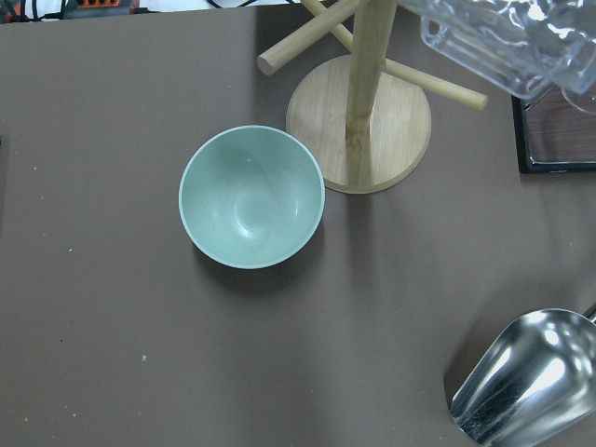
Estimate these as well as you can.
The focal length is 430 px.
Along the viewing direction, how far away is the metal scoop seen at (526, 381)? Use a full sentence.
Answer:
The distance from the camera to the metal scoop seen at (526, 381) comes out to 39.1 centimetres.
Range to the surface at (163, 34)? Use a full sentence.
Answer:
The estimated depth of the surface at (163, 34) from the camera is 49.7 centimetres.
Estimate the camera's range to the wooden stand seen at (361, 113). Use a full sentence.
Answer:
By my estimate, the wooden stand seen at (361, 113) is 40.2 centimetres from the camera.
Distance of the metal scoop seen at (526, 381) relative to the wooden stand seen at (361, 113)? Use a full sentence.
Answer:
distance from the wooden stand seen at (361, 113) to the metal scoop seen at (526, 381) is roughly 28.8 centimetres
